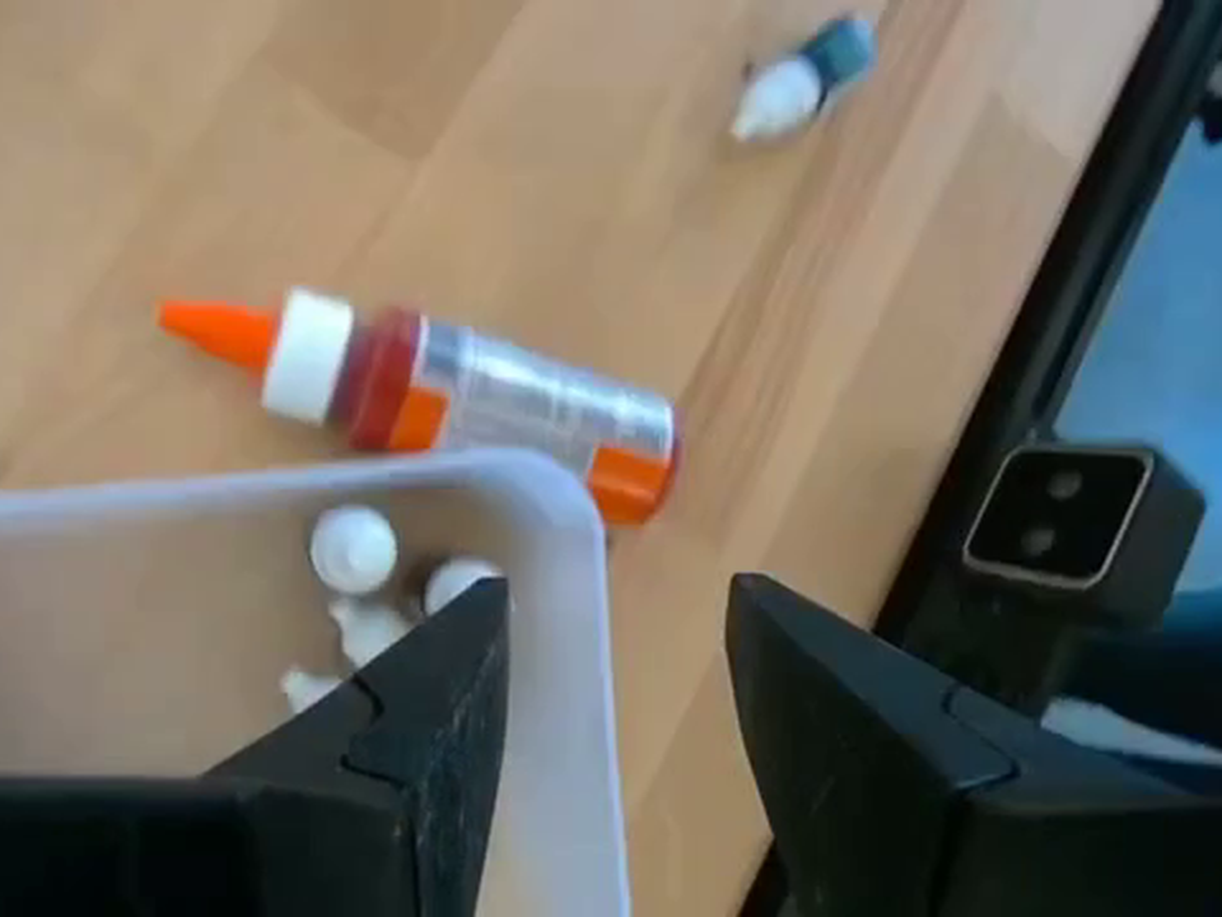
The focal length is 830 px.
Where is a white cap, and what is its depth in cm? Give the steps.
Position in the image: (355, 543)
Opposite edges: (353, 505), (353, 594)
Size in pixels = 594 - 505 = 89 px
Real size ≈ 1.8 cm
Distance from the camera = focal length × real size / size in pixels = 830 × 1.8 / 89 = 16.8 cm
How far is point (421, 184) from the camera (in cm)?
21.4
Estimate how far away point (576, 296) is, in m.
0.227
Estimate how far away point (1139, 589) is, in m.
0.214
